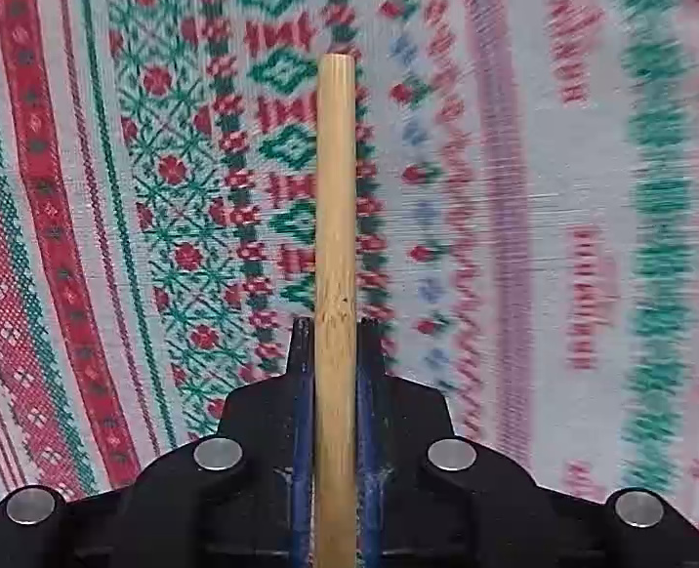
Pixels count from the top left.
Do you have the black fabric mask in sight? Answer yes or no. No
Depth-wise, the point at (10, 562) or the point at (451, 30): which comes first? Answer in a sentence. It's the point at (10, 562).
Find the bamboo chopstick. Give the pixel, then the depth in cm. (336, 188), 10 cm
